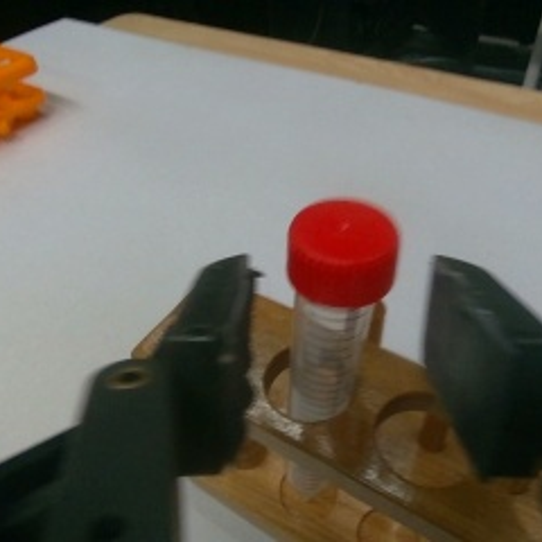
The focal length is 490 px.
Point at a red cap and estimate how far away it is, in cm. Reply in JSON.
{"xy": [342, 233], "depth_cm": 8.8}
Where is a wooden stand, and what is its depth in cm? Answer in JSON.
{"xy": [405, 493], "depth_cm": 10.0}
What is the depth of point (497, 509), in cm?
8.1
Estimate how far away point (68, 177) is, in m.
0.345
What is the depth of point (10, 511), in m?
0.062
